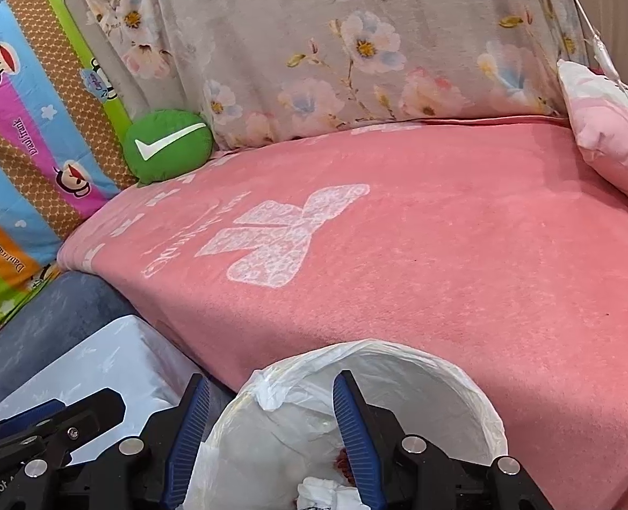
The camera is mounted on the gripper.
Let me know the depth of pixel (116, 381). In inches, please. Reply in plain English.
Answer:
Looking through the camera, pixel (116, 381) is about 14.9 in away.
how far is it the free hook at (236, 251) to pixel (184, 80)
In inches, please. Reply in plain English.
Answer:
This image doesn't seem to have a free hook in it.
lined bin visible?
Answer:
Yes
